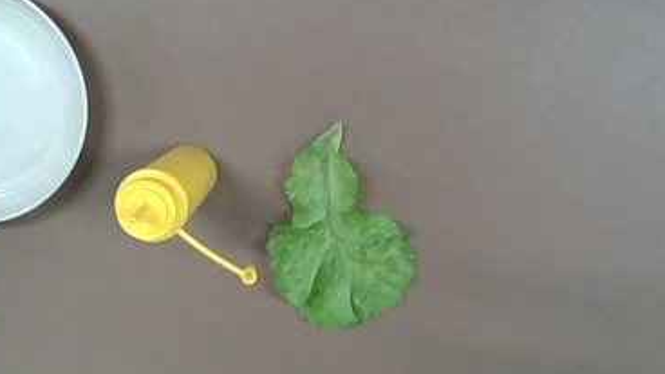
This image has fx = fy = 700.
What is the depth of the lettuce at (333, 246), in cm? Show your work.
True span ≈ 14.2 cm
Edges: (289, 172), (374, 314)
Span in pixels = √((374 − 289)² + (314 − 172)²) = 165 px
Distance from the camera = focal length × true span ÷ span in pixels = 700 × 14.2 ÷ 165 = 60.2 cm
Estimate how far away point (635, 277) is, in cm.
58.8
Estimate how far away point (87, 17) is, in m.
0.567
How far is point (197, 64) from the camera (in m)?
0.571
